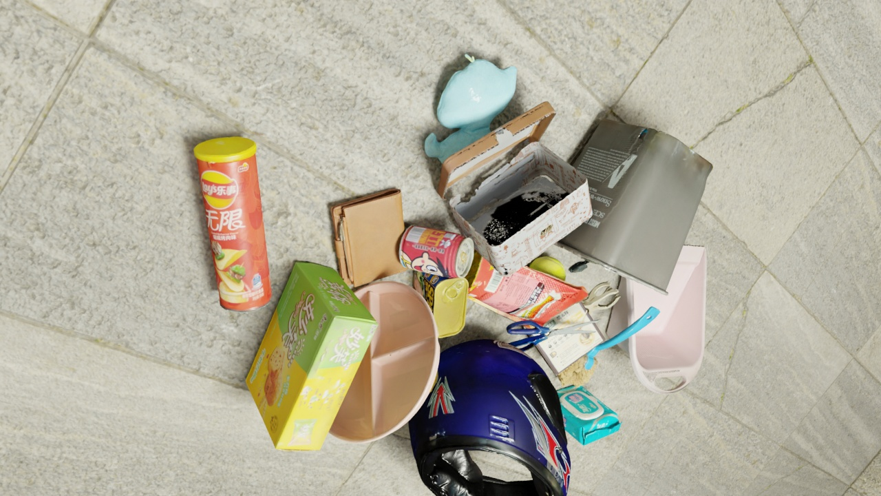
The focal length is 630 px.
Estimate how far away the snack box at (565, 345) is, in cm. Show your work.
Opposite edges: (540, 355), (591, 317)
Real size parallel to the image plane ≈ 11.5 cm
Size in the image = √((591 − 540)² + (355 − 317)²) = 64 px
Distance from the camera = focal length × real size / size in the image = 630 × 11.5 / 64 = 113.2 cm
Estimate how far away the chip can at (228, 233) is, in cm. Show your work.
Opposite edges: (223, 137), (242, 310)
Real size parallel to the image plane ≈ 21.9 cm
Size in the image = √((242 − 223)² + (310 − 137)²) = 174 px
Distance from the camera = focal length × real size / size in the image = 630 × 21.9 / 174 = 79.3 cm
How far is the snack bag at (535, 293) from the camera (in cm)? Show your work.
Opposite edges: (474, 257), (585, 298)
Real size parallel to the image plane ≈ 19.2 cm
Size in the image = √((585 − 474)² + (298 − 257)²) = 118 px
Distance from the camera = focal length × real size / size in the image = 630 × 19.2 / 118 = 102.5 cm
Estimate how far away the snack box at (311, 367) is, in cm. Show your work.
Opposite edges: (342, 279), (272, 441)
Real size parallel to the image plane ≈ 24.4 cm
Size in the image = √((342 − 272)² + (441 − 279)²) = 176 px
Distance from the camera = focal length × real size / size in the image = 630 × 24.4 / 176 = 87.3 cm
